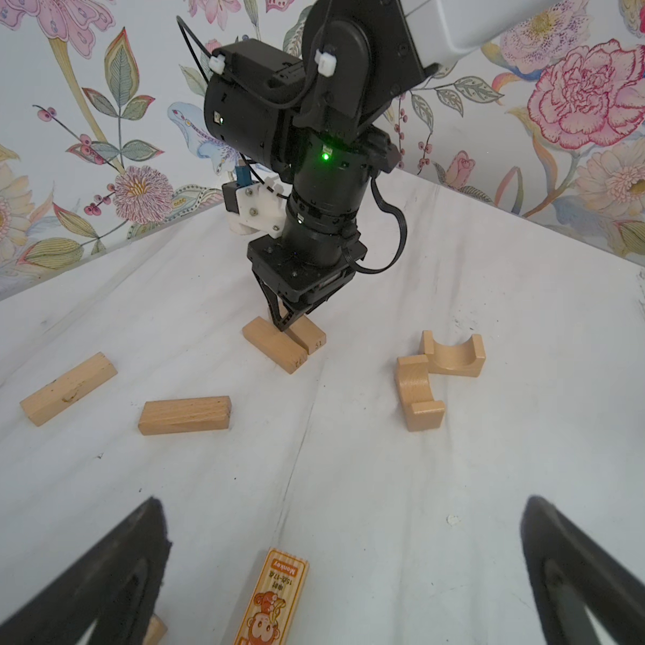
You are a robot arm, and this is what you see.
To be in line with the monkey-printed block at x=276, y=597, the fingertips should slide 4.3 centimeters to the left.
The remaining forward travel before the fingers are even with the monkey-printed block at x=276, y=597 is 7.2 centimeters.
In the wrist camera image, pointing straight at the monkey-printed block at x=276, y=597 requires the gripper to move down.
